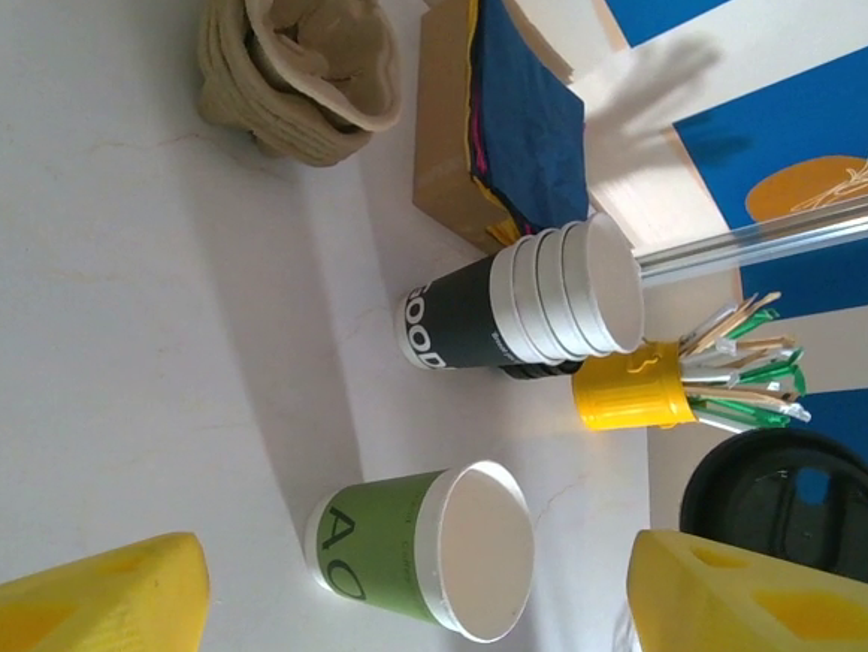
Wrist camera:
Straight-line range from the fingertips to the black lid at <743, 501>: 21 centimetres.
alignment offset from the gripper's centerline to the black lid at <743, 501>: Right by 14 centimetres and down by 9 centimetres.
